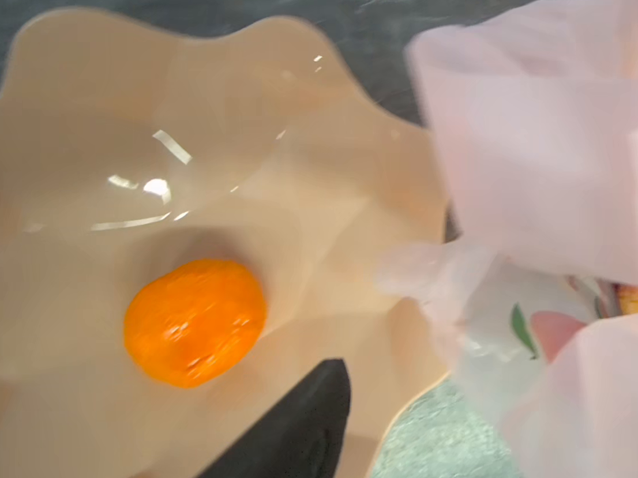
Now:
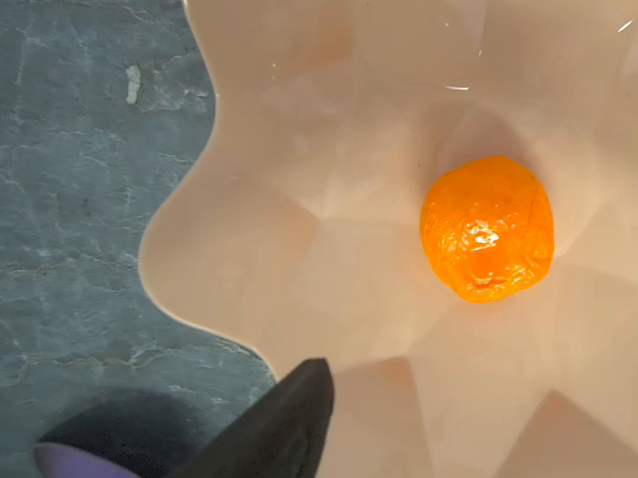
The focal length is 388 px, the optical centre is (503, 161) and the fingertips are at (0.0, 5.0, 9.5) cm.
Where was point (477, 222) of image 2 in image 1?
[169, 319]
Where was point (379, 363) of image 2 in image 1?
out of view
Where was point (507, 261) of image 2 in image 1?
[209, 338]
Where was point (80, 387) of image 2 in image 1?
out of view
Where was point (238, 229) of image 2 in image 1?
out of view
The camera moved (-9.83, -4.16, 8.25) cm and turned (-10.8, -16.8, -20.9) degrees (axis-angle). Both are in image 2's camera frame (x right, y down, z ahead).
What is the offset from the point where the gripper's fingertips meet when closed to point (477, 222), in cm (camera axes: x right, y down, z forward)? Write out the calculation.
Same point in image 1: (169, 319)
Lens distortion: small
Corrected for the turn = (169, 319) rotated by (10.8, 16.8, 20.9) degrees = (321, 137)
Disparity in x = 321 − 477 = -156 px
Pixels from centre = 321 − 503 = -182 px
Depth = (focal length × move right − pixels from centre × move ahead) ÷ disparity = (388 × (-9.83) − (-182) × 8.25) ÷ (-156) = (-3814.04 − (-1501.5)) ÷ (-156) = -2312.54 ÷ (-156) = 14.8 cm
Right of the camera = (x − centre x) × depth ÷ focal length = (477 − 503) × 14.8 ÷ 388 = -1.0 cm
Down from the camera = (y − centre y) × depth ÷ focal length = (222 − 161) × 14.8 ÷ 388 = 2.3 cm
Offset = (right, down, depth) − fingertips = (-1.0, 2.3, 14.8) − (0.0, 5.0, 9.5) = (-1.0, -2.7, 5.3) cm
Would closing now pinch that exact spot? no
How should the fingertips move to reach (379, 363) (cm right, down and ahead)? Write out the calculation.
Same point in image 1: out of view, so can't triangulate
Estimated depth ≈ 16.5 cm
Right of the camera ≈ -5.3 cm
Down from the camera ≈ 8.0 cm
Offset = (right, down, depth) − fingertips = (-5.3, 8.0, 16.5) − (0.0, 5.0, 9.5) = (-5.3, 3.0, 7.0) cm
Would closing now pinch that exact spot? no
